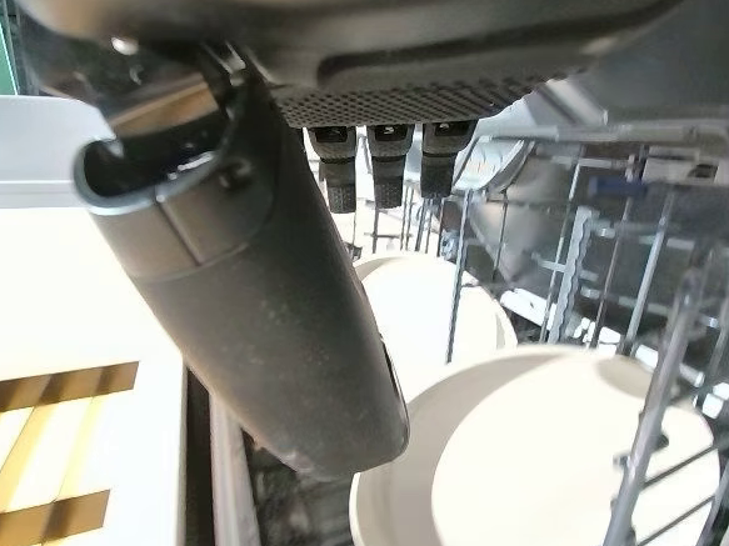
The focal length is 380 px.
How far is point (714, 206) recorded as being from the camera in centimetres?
22.1

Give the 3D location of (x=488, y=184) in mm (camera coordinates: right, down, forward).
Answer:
(114, -82, 350)

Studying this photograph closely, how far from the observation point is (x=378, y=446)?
0.09 meters

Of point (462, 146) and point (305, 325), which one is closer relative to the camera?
point (305, 325)

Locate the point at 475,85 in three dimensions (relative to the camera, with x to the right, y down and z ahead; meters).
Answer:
(0.018, -0.031, 0.063)

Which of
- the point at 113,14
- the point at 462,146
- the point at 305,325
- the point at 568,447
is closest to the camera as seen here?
the point at 113,14

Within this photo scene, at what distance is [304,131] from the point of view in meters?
0.12

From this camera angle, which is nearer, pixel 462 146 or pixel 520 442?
pixel 462 146

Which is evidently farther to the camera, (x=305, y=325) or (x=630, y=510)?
(x=630, y=510)

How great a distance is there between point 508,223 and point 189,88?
33.5 cm

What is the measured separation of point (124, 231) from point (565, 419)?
0.25 m

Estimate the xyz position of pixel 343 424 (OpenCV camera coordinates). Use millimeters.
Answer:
(-4, 32, 79)

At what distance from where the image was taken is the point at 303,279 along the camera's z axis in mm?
61

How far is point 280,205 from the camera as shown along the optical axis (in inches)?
2.15

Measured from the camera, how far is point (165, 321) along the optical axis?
62 mm

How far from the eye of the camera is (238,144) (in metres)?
0.05

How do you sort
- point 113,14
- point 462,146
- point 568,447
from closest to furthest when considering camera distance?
1. point 113,14
2. point 462,146
3. point 568,447

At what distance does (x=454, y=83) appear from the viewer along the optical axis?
0.201 ft

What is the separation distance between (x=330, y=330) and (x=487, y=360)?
0.18m

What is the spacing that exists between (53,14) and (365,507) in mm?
252

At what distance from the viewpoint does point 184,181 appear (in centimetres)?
4.7

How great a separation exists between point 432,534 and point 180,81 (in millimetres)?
273
